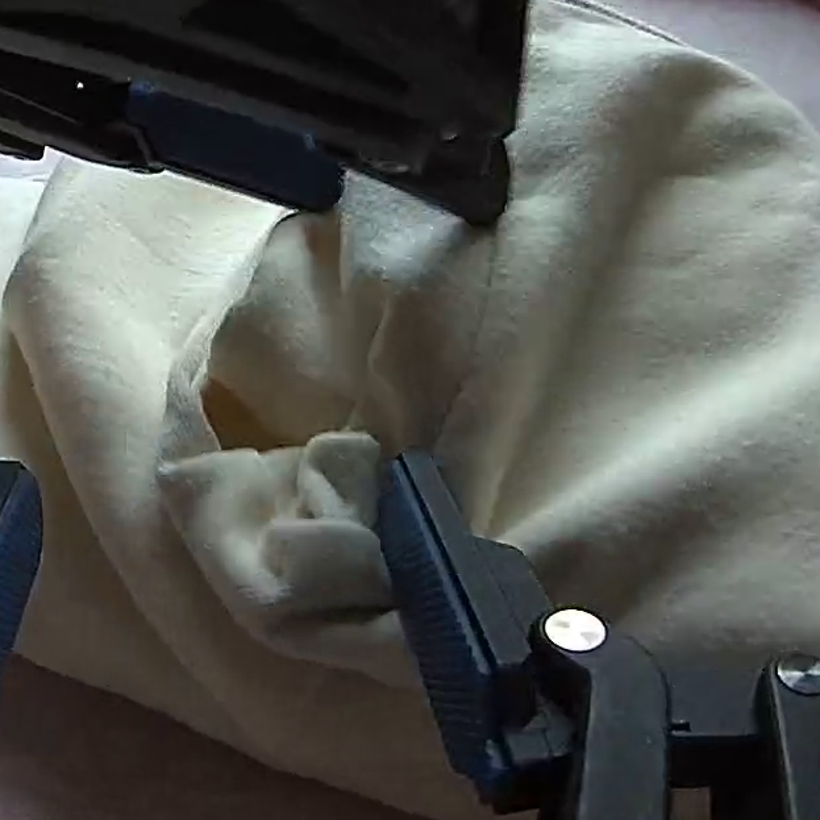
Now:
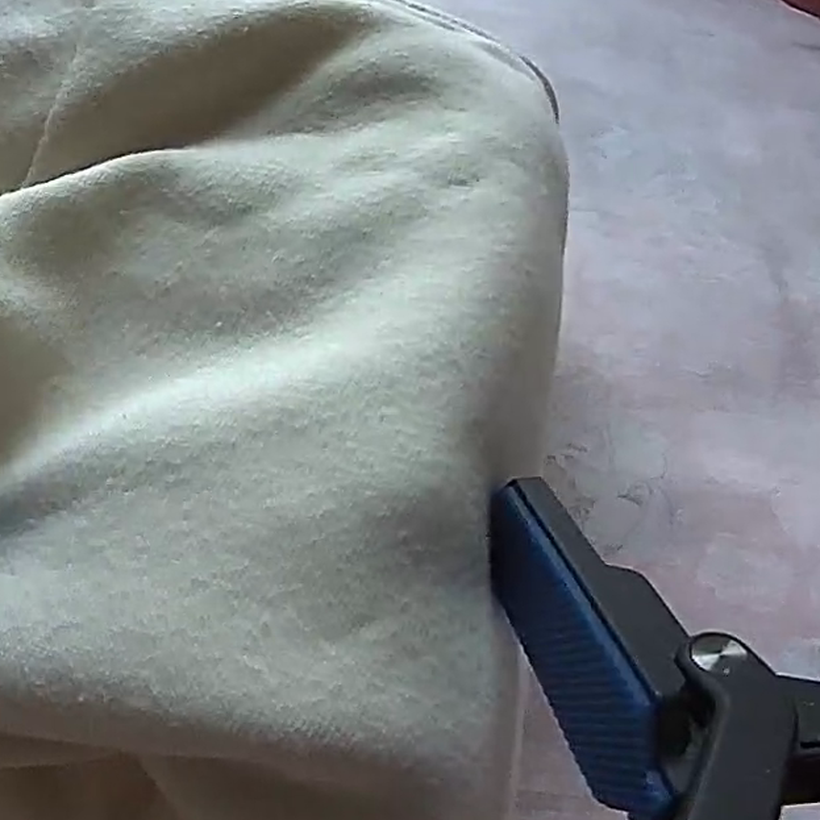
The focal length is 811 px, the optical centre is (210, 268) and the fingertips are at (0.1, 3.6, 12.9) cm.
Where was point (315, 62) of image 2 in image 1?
[694, 111]
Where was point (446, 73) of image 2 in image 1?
[786, 127]
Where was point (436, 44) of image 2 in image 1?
[771, 100]
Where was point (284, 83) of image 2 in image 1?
[677, 130]
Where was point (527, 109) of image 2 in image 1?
out of view
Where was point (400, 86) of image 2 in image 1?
[761, 137]
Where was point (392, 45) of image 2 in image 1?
[745, 100]
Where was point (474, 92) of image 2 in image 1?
[809, 145]
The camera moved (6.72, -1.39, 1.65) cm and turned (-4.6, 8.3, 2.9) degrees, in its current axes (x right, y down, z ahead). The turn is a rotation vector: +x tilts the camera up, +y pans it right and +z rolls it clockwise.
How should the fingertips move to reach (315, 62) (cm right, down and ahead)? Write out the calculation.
Same point in image 1: (694, 111)
Lens distortion: too large to triangulate
Depth ≈ 15.5 cm
Right of the camera ≈ 2.1 cm
Down from the camera ≈ -4.1 cm
Offset = (right, down, depth) - fingertips = (2.1, -4.1, 15.5) - (0.1, 3.6, 12.9) = (2.0, -7.7, 2.6) cm
Between the fingers? no
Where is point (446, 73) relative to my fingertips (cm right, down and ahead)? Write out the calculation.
Same point in image 1: (786, 127)
Lens distortion: too large to triangulate
Depth ≈ 15.0 cm
Right of the camera ≈ 4.6 cm
Down from the camera ≈ -3.8 cm
Offset = (right, down, depth) - fingertips = (4.6, -3.8, 15.0) - (0.1, 3.6, 12.9) = (4.5, -7.4, 2.1) cm
Between the fingers? no
